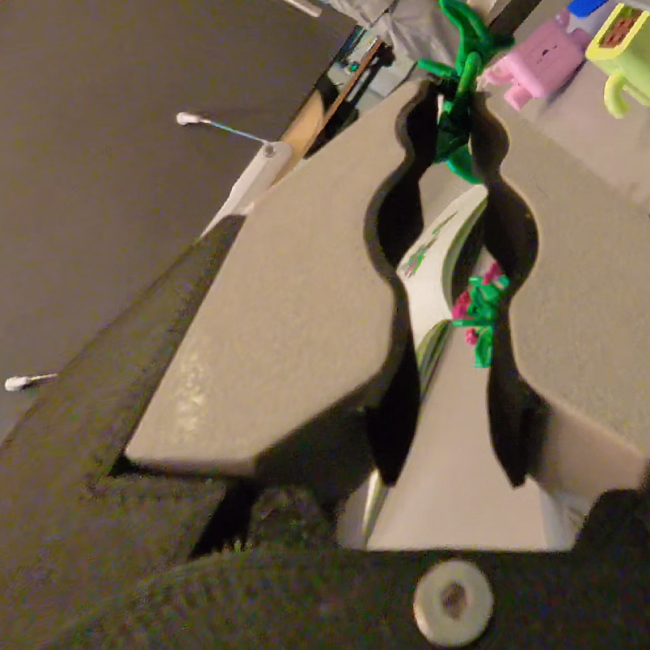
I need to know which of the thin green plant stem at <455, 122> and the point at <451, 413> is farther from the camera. point at <451, 413>
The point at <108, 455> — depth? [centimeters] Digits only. 7.6
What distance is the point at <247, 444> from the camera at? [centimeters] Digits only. 7.4
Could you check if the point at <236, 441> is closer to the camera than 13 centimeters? yes
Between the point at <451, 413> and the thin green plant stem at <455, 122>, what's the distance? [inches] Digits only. 8.5
